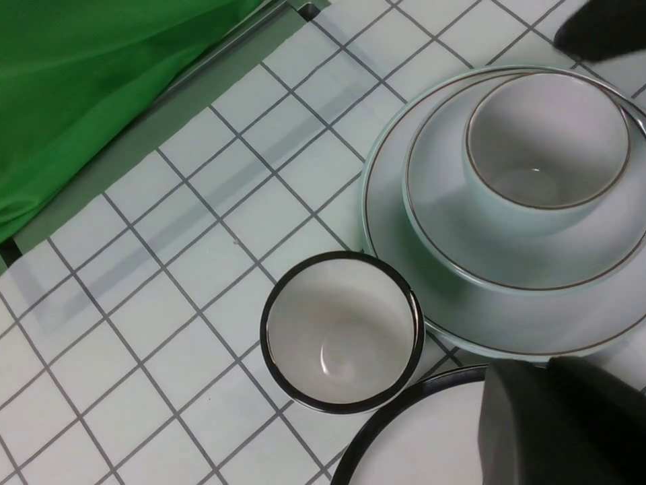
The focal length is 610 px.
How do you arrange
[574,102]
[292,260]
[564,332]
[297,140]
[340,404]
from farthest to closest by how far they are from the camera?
[297,140] > [292,260] > [564,332] > [574,102] > [340,404]

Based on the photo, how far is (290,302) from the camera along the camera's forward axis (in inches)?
11.77

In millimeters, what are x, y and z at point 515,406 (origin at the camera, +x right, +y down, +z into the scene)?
(31, 26, 98)

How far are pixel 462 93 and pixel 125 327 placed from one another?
0.245 m

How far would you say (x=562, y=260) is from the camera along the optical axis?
0.331 meters

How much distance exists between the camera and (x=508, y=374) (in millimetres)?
108

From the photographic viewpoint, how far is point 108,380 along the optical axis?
36.7cm

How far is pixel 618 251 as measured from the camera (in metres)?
0.308

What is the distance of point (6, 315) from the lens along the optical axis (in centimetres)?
39.1

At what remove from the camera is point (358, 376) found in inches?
13.33

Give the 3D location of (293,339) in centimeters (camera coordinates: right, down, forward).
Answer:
(-1.5, 5.0, 31.0)

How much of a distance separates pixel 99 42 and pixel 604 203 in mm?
313

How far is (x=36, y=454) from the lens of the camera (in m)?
0.358

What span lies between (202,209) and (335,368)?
0.451ft

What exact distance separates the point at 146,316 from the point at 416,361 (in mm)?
185

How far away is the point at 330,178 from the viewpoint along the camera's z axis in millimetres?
390

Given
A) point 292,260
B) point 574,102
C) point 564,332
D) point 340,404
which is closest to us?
point 340,404

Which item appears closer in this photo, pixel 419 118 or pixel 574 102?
pixel 574 102

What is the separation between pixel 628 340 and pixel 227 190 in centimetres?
25.1

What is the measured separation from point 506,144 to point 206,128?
0.200 meters

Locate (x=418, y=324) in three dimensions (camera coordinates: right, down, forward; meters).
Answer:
(0.043, 0.037, 0.276)

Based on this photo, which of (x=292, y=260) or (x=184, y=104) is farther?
(x=184, y=104)

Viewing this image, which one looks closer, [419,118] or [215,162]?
[419,118]
